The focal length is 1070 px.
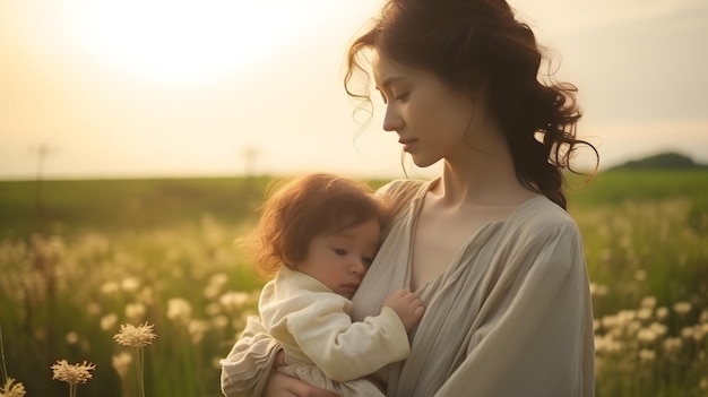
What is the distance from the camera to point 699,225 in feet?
13.0

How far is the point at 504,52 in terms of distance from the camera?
2.16 metres

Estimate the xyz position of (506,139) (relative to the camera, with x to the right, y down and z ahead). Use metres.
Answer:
(0.32, -0.12, 2.23)

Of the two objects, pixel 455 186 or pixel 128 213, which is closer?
pixel 455 186

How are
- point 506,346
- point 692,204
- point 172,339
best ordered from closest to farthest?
point 506,346, point 172,339, point 692,204

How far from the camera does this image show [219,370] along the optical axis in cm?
343

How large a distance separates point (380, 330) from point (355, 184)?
366 millimetres

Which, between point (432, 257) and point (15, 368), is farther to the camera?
point (15, 368)

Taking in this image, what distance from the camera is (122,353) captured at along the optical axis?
10.7ft

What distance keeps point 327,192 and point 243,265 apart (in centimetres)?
155

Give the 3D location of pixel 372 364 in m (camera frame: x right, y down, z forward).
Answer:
(0.04, 0.32, 2.04)

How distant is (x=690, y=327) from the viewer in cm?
366

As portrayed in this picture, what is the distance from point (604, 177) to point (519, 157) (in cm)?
303

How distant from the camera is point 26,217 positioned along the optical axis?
375 centimetres

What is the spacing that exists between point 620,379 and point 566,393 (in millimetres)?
1528

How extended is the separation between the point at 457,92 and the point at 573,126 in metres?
0.31

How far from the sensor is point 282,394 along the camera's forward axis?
2.18 metres

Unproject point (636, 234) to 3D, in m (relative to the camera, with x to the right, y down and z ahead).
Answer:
(1.05, 0.13, 3.96)

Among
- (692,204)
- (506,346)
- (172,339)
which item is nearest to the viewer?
(506,346)

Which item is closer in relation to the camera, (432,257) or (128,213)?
(432,257)

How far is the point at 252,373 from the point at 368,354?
1.15ft

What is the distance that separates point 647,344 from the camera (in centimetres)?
353

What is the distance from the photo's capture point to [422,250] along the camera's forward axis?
89.2 inches
